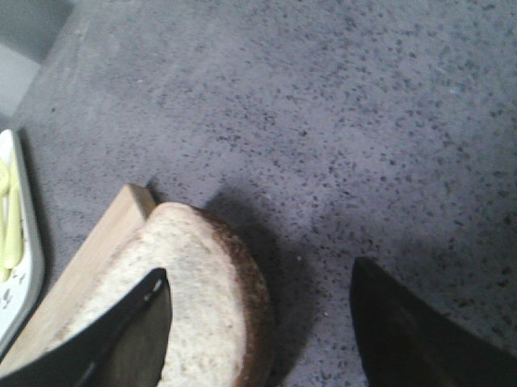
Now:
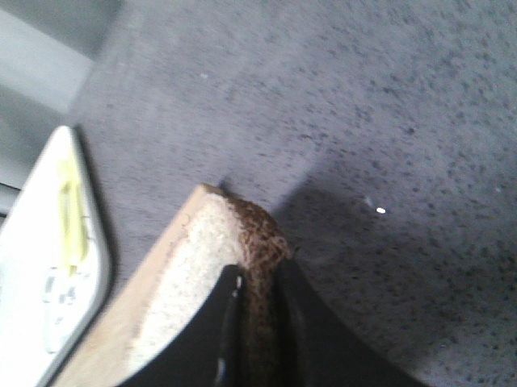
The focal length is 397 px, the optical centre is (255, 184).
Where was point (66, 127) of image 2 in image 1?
[10, 131]
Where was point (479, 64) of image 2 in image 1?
[358, 75]
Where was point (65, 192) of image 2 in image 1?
[5, 195]
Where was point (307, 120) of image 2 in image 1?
[225, 123]
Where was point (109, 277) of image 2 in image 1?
[42, 279]
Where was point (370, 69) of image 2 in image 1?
[277, 78]
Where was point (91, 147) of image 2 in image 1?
[33, 150]
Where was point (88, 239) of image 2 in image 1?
[25, 241]
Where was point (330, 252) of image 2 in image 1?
hidden
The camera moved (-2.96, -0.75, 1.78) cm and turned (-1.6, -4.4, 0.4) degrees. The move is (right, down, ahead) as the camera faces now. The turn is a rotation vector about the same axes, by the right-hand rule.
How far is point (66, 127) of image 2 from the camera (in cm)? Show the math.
Same point in image 1: (10, 131)
Lens distortion: small
Corrected for the turn = (10, 131) rotated by (1.6, 4.4, -0.4) degrees = (49, 124)
Disparity in x = 49 - 66 = -17 px
Pixels from centre = 49 - 255 = -206 px
Depth = (focal length * move right - pixels from centre * move ahead) / disparity = (397 * (-2.96) - (-206) * 1.78) / (-17) = (-1175.12 - (-366.68)) / (-17) = -808.44 / (-17) = 47.6 cm
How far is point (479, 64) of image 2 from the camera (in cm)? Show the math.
Same point in image 1: (358, 75)
Lens distortion: small
Corrected for the turn = (358, 75) rotated by (1.6, 4.4, -0.4) degrees = (391, 59)
Disparity in x = 391 - 479 = -88 px
Pixels from centre = 391 - 255 = 136 px
Depth = (focal length * move right - pixels from centre * move ahead) / disparity = (397 * (-2.96) - 136 * 1.78) / (-88) = (-1175.12 - 242.08) / (-88) = -1417.2 / (-88) = 16.1 cm
